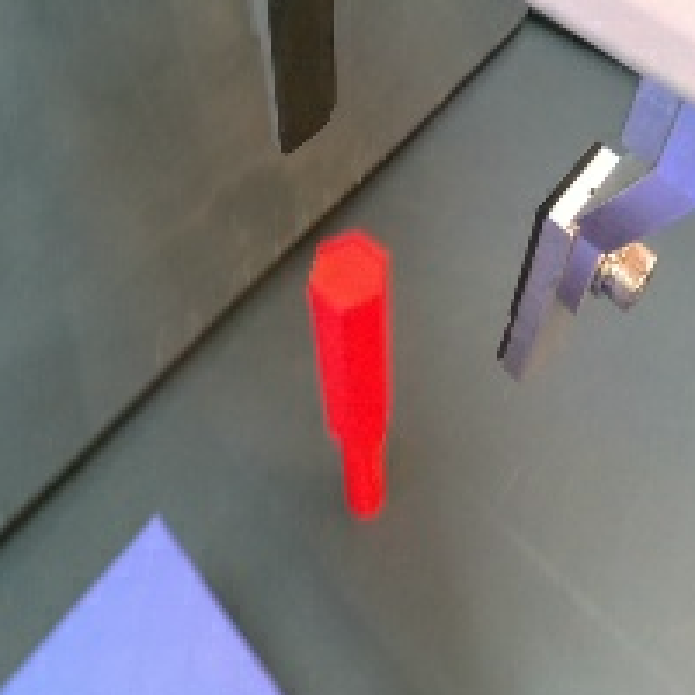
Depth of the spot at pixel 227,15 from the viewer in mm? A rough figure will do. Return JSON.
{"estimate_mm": 268}
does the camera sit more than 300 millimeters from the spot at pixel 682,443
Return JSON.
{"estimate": false}
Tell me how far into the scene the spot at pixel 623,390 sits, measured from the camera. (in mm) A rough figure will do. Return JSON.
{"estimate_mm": 241}
